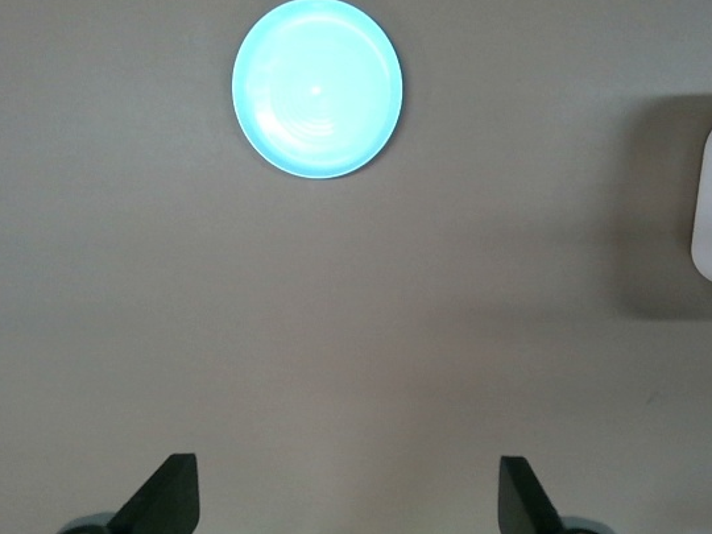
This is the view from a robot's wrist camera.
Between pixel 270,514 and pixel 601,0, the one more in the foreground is pixel 601,0.
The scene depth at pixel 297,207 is 60 centimeters.
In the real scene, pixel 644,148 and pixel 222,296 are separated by 52 centimeters, point to point.
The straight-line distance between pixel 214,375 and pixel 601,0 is 62 centimeters.
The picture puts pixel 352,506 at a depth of 67 centimeters.
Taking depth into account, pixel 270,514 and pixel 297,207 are 42 centimeters apart.
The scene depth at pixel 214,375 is 65 centimeters.
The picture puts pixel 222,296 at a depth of 63 centimeters.
